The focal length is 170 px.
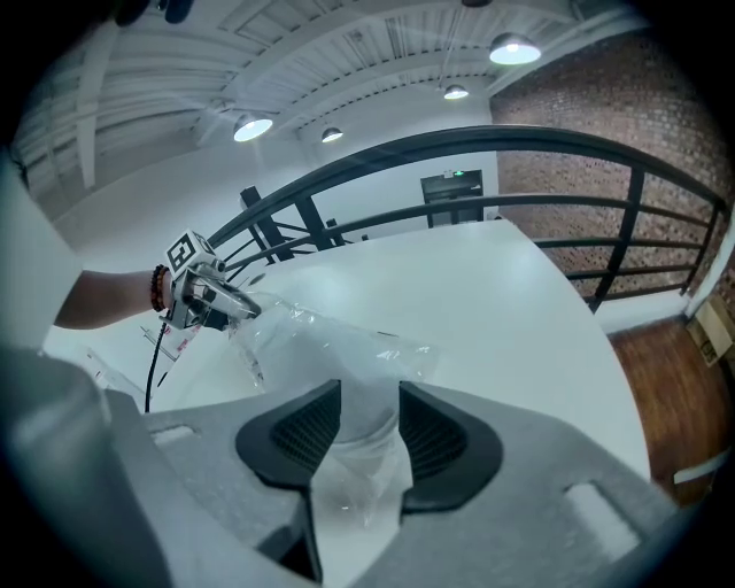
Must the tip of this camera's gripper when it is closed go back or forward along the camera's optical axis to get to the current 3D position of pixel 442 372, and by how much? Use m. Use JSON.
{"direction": "forward", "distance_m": 0.039}

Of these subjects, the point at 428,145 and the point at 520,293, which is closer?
the point at 520,293

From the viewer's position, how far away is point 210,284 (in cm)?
22.3

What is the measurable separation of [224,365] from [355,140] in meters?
6.188

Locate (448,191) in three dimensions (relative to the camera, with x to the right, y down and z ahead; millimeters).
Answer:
(2655, -3548, 5047)

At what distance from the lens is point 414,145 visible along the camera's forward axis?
0.406 metres

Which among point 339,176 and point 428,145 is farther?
point 339,176

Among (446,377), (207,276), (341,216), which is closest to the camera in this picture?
(446,377)

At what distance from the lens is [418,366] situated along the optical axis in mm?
156

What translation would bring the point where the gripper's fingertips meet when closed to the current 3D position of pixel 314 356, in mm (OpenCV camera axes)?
(-51, 10, 67)

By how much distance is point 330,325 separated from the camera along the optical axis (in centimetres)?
19.6

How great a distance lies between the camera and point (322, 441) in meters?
0.077

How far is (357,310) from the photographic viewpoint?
0.817ft

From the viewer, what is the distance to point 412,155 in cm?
43.6

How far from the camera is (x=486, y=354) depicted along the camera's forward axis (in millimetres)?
142

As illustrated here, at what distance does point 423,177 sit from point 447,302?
6.181 m

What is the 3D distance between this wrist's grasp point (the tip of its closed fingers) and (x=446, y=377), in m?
0.086

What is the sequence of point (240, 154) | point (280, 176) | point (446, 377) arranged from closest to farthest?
point (446, 377), point (240, 154), point (280, 176)

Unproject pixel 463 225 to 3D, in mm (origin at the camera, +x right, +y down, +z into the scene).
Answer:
(214, -162, 353)

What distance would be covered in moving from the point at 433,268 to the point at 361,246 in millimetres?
219

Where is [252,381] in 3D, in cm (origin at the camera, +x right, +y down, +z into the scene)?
(-16.3, 11.9, 20.1)

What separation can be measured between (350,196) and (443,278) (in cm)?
614.7

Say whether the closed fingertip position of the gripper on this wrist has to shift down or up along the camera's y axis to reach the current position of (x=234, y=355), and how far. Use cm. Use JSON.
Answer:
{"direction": "down", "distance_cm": 5.1}

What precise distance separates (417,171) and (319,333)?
6.216m

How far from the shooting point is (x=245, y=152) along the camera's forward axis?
2.551 meters

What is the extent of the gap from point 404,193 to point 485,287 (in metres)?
6.090
